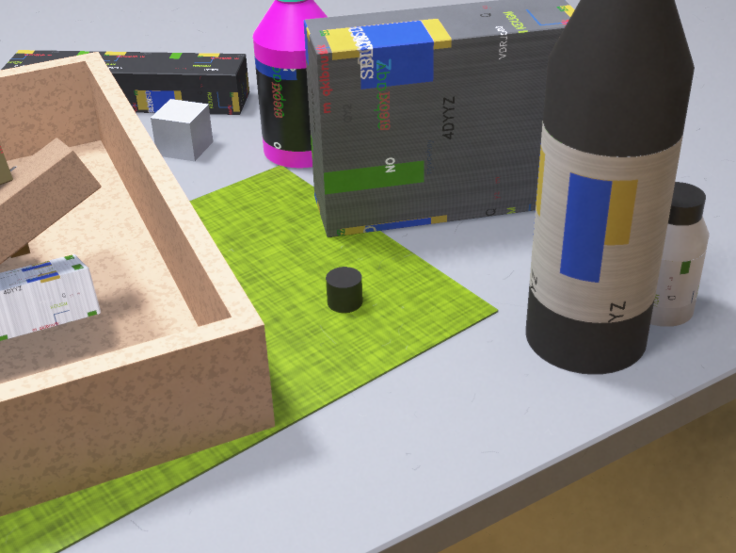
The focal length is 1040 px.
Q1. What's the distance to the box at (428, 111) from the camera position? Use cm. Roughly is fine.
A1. 71 cm

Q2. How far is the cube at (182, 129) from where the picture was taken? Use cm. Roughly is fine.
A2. 84 cm

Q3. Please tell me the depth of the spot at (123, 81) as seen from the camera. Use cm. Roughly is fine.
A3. 91 cm

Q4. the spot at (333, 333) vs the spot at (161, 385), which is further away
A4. the spot at (333, 333)

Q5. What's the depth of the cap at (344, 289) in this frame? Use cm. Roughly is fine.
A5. 67 cm

